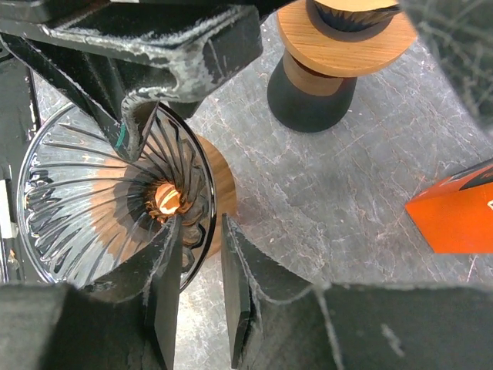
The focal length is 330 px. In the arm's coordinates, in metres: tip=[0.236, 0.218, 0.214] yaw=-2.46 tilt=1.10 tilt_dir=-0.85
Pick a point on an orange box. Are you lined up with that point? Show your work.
Orange box: at (464, 227)
Spot straight below the gripper: (203, 225)
Offset right in the picture ≈ 0.194 m
Offset up in the picture ≈ 0.007 m
Picture right, in the arm's axes = (cos(yaw), sin(yaw)) = (cos(-2.46), sin(-2.46)) = (-0.777, -0.630)
Picture up, in the arm's axes = (-sin(yaw), cos(yaw)) = (0.630, -0.777)
Move = offset right * picture right + offset up * picture up = 0.194 * (-0.777, -0.630) + 0.007 * (0.630, -0.777) = (-0.146, -0.128) m
Target = tip + move = (0.236, 0.218) + (-0.146, -0.128) = (0.090, 0.090) m
Distance to move = sqrt((-0.146)^2 + (-0.128)^2) = 0.194 m
Lined up (within 0.02 m)? 0.194 >= 0.02, so no
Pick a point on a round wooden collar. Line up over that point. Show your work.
Round wooden collar: at (337, 58)
Spot straight below the gripper: (203, 225)
Offset right in the picture ≈ 0.087 m
Offset up in the picture ≈ 0.116 m
Picture right, in the arm's axes = (cos(yaw), sin(yaw)) = (cos(-2.46), sin(-2.46)) = (-0.777, -0.630)
Picture up, in the arm's axes = (-sin(yaw), cos(yaw)) = (0.630, -0.777)
Move = offset right * picture right + offset up * picture up = 0.087 * (-0.777, -0.630) + 0.116 * (0.630, -0.777) = (0.005, -0.145) m
Target = tip + move = (0.236, 0.218) + (0.005, -0.145) = (0.241, 0.073) m
Distance to move = sqrt(0.005^2 + (-0.145)^2) = 0.145 m
Lined up to begin with (within 0.02 m)? 0.145 >= 0.02, so no
